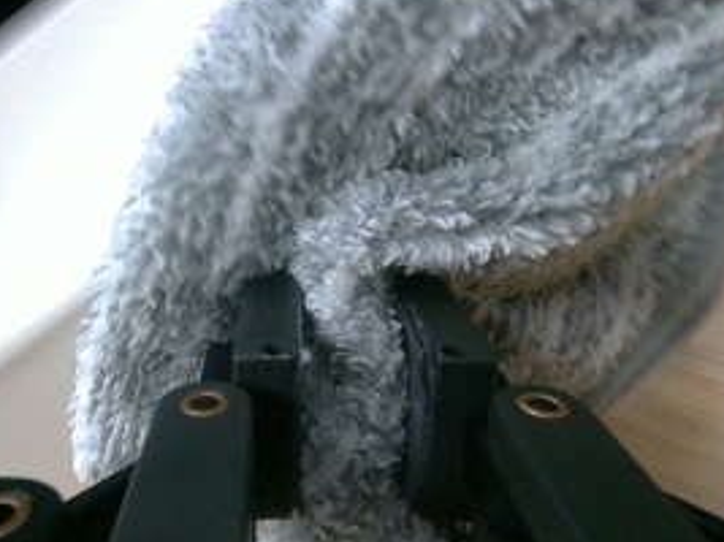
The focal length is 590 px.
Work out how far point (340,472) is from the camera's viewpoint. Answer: 8.6cm.
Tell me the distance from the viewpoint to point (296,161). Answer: 9.1cm.
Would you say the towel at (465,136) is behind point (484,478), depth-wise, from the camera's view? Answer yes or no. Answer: Yes.
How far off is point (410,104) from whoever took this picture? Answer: 9.4cm.
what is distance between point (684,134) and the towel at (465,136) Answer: 3.1cm.
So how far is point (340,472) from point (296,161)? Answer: 4.7cm.
